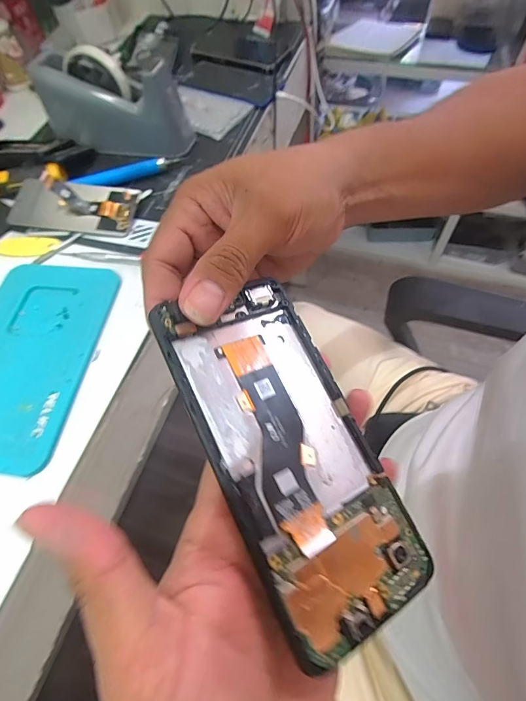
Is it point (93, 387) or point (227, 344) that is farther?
point (93, 387)

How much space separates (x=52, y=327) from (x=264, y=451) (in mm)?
331

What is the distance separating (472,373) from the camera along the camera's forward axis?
1152mm

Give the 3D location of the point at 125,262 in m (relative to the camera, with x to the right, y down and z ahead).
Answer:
(-0.157, -0.100, 0.437)

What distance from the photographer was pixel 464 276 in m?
1.33

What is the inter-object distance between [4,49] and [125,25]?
0.770 ft

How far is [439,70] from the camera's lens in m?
0.89

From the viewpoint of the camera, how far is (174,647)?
120 millimetres

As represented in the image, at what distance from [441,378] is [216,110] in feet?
1.64

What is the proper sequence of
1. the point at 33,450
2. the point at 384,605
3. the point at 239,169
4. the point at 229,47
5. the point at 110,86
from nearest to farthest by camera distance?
the point at 384,605 → the point at 239,169 → the point at 33,450 → the point at 110,86 → the point at 229,47

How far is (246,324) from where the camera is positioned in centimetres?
19.2

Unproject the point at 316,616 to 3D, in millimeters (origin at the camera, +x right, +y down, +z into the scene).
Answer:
(20, 100, 144)

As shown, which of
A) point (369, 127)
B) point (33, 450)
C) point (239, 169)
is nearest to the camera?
point (239, 169)

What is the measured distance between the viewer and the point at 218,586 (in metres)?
0.14

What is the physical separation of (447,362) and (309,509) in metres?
1.14

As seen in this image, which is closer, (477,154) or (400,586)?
(400,586)

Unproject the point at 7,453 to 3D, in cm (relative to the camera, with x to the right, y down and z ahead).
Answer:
(-22.5, 9.1, 33.8)

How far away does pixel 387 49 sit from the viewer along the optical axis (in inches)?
43.75

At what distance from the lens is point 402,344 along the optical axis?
57.4 cm

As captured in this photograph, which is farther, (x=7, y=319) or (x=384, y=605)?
(x=7, y=319)

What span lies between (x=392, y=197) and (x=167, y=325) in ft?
0.59

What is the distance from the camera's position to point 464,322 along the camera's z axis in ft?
1.57

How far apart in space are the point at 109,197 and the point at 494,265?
1.25 m
